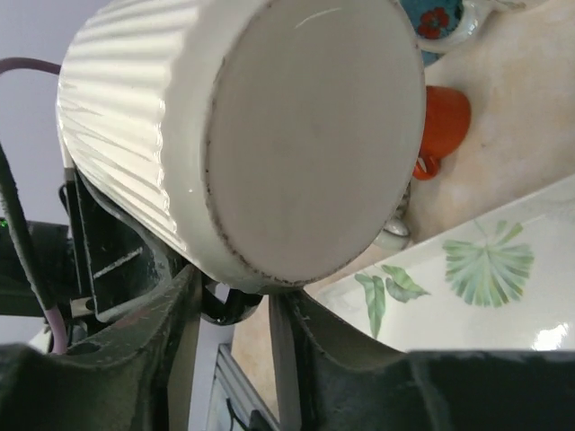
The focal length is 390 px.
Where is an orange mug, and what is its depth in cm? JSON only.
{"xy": [447, 103], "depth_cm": 31.9}
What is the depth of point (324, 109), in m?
0.09
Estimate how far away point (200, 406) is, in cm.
82.8
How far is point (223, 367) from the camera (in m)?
0.78
